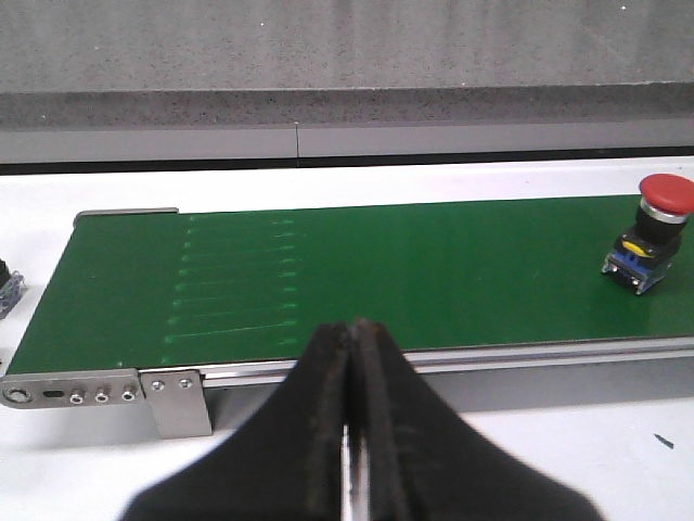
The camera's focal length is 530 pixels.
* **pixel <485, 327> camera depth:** 34.1 cm.
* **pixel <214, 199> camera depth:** 55.4 cm.
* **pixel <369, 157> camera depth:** 61.2 cm.
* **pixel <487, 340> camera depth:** 33.2 cm.
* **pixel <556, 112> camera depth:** 57.2 cm.
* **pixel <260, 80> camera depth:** 55.0 cm.
